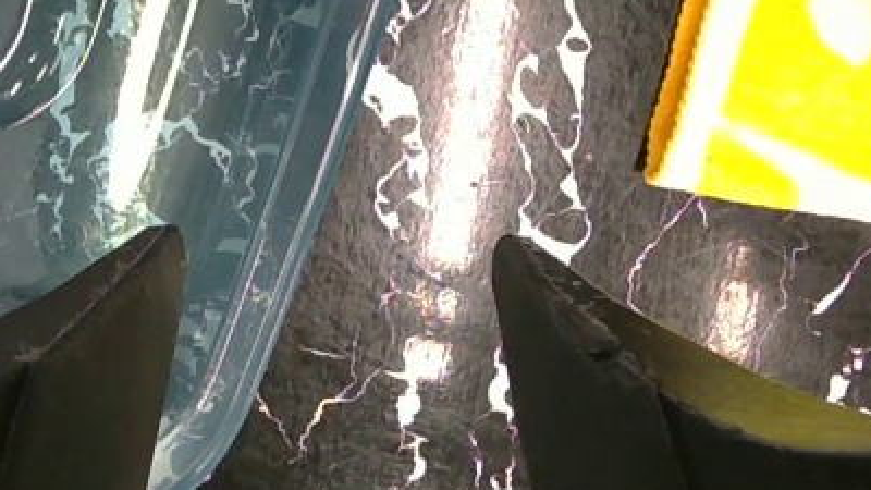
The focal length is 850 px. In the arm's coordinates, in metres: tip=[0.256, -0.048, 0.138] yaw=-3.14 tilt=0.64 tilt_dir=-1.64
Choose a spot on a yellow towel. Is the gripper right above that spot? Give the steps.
Yellow towel: at (856, 70)
Going straight down, the gripper lands at: (329, 173)
Gap right in the image: about 0.172 m
Gap up in the image: about 0.016 m
Image right, in the arm's axes = (cos(yaw), sin(yaw)) = (cos(-3.14), sin(-3.14)) = (-1.000, -0.002)
Image up, in the arm's axes = (-sin(yaw), cos(yaw)) = (0.002, -1.000)
Move = gap right * image right + gap up * image up = 0.172 * (-1.000, -0.002) + 0.016 * (0.002, -1.000) = (-0.172, -0.016) m
Goal = tip + move = (0.256, -0.048) + (-0.172, -0.016) = (0.084, -0.064) m
Length of the move = sqrt((-0.172)^2 + (-0.016)^2) = 0.173 m
Lined up (within 0.02 m)? 0.173 >= 0.02, so no
